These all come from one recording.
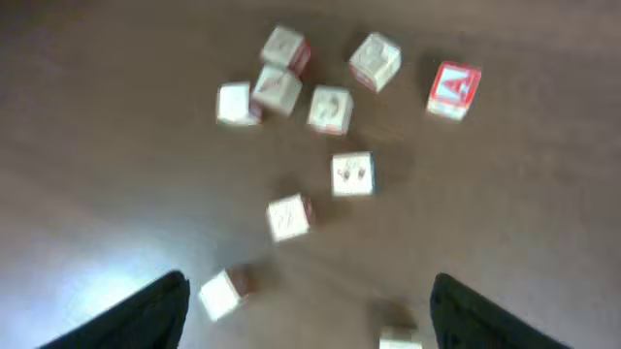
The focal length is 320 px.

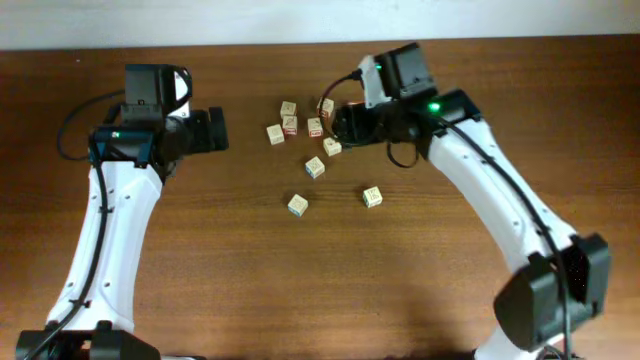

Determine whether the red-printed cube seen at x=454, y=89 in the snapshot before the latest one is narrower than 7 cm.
Yes.

